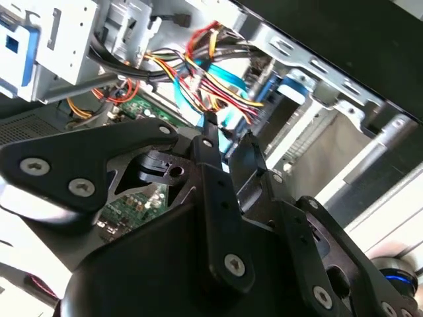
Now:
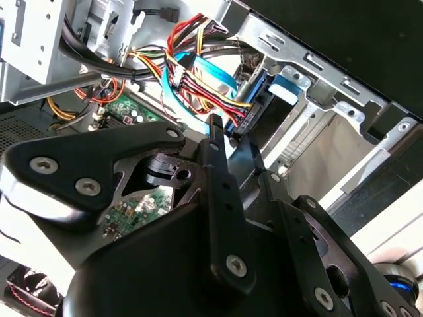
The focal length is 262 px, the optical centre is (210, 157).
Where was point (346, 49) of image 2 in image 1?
[346, 55]
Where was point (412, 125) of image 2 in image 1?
[406, 122]
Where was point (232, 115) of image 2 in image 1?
[245, 114]
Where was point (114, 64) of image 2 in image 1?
[130, 66]
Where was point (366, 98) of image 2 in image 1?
[365, 97]
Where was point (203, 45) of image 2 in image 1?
[215, 49]
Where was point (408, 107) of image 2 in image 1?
[401, 105]
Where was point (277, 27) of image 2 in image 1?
[286, 35]
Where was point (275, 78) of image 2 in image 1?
[283, 80]
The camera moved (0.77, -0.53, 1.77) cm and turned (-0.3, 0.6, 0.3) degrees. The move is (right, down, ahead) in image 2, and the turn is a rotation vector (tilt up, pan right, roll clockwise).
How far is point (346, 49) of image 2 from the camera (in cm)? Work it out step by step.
Match in image 1: (346, 55)
Lens distortion: small
With the camera's turn undone = (346, 55) rotated by (0.3, -0.6, -0.3) degrees = (342, 53)
Parallax in x = 342 − 346 = -4 px, too small to triangulate
Depth ≈ 11.5 cm
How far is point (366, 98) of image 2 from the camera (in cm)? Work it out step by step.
Match in image 1: (365, 97)
Lens distortion: small
With the camera's turn undone = (365, 97) rotated by (0.3, -0.6, -0.3) degrees = (361, 95)
Parallax in x = 361 − 366 = -5 px, too small to triangulate
Depth ≈ 12.6 cm
